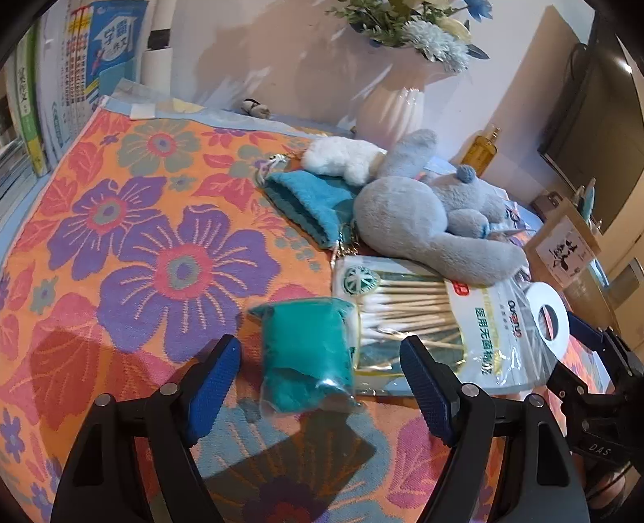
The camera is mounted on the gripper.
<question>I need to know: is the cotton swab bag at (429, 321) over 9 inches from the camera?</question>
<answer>no</answer>
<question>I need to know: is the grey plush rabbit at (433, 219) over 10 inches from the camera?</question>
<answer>no</answer>
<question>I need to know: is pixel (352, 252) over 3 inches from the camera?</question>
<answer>yes</answer>
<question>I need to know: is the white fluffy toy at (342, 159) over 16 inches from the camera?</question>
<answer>no</answer>
